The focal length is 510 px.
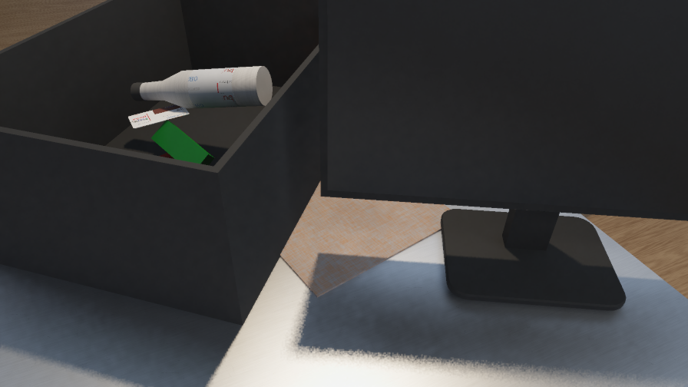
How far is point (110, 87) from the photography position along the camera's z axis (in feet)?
2.89

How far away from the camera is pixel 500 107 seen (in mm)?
556

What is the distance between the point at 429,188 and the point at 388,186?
50 millimetres

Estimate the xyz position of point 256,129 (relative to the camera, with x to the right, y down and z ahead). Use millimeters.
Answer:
(-91, -67, 533)

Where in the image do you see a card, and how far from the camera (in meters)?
[157, 116], 0.803 meters

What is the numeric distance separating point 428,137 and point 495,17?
0.15m

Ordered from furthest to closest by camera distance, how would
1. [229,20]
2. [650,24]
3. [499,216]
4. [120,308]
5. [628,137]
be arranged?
1. [229,20]
2. [499,216]
3. [120,308]
4. [628,137]
5. [650,24]

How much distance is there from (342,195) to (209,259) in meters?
0.19

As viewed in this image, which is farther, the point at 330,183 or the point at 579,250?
the point at 579,250

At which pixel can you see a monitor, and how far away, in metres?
(511,130), 0.572 metres

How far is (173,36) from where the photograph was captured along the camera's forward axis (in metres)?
1.03

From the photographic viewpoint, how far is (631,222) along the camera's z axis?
204.2 centimetres

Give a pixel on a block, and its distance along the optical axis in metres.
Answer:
(180, 144), 0.774 metres

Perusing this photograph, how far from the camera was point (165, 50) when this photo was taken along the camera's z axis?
1.01 metres

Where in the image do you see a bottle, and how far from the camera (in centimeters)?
[210, 88], 77.6 centimeters

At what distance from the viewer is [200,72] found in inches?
31.07

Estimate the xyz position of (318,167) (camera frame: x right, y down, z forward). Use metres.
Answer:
(-0.040, -0.041, 0.795)

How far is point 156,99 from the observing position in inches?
32.71

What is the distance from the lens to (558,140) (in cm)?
57.5

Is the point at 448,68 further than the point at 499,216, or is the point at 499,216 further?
the point at 499,216

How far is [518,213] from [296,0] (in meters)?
0.59
